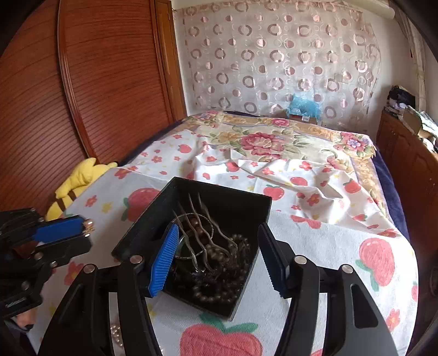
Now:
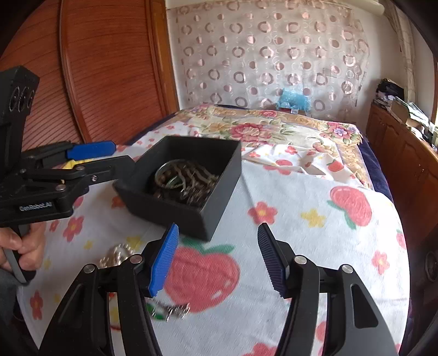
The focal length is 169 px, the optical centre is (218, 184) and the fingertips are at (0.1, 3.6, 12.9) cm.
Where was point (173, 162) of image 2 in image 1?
[185, 216]
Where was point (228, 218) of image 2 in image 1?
[251, 292]
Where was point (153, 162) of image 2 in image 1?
[160, 212]
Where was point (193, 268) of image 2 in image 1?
[214, 346]
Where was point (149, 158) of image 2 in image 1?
[155, 208]
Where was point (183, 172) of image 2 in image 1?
[197, 230]
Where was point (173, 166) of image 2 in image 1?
[185, 220]
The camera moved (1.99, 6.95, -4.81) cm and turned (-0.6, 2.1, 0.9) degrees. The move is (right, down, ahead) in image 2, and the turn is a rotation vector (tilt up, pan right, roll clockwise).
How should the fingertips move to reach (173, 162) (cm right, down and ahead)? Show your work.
Match in image 1: (185, 216)
Lens distortion: small
With the camera's turn undone = (185, 216) rotated by (0.6, -2.1, -0.9) degrees = (179, 215)
Parallax in y = 215 - 162 = 53 px
Pixels from centre = 215 - 184 = 31 px
Depth = (focal length * move down - pixels from centre * move ahead) / parallax = (169 * 6.95 - 31 * (-4.81)) / 53 = (1174.55 - (-149.11)) / 53 = 1323.66 / 53 = 25.0 cm
Right of the camera = (x - centre x) * depth / focal length = (173 - 218) * 25.0 / 169 = -6.7 cm
Down from the camera = (y - centre y) * depth / focal length = (162 - 184) * 25.0 / 169 = -3.3 cm
Offset = (right, down, depth) - fingertips = (-6.7, -3.3, 25.0) - (0.1, 3.6, 12.9) = (-6.8, -6.9, 12.1) cm
Would closing now pinch that exact spot? no
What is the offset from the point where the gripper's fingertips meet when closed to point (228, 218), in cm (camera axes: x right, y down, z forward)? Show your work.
Match in image 1: (251, 292)
Lens distortion: too large to triangulate
Estimated depth ≈ 19.9 cm
Right of the camera = (x - centre x) * depth / focal length = (228 - 218) * 19.9 / 169 = 1.2 cm
Down from the camera = (y - centre y) * depth / focal length = (218 - 184) * 19.9 / 169 = 4.0 cm
Offset = (right, down, depth) - fingertips = (1.2, 4.0, 19.9) - (0.1, 3.6, 12.9) = (1.1, 0.4, 7.0) cm
Would closing now pinch that exact spot? no
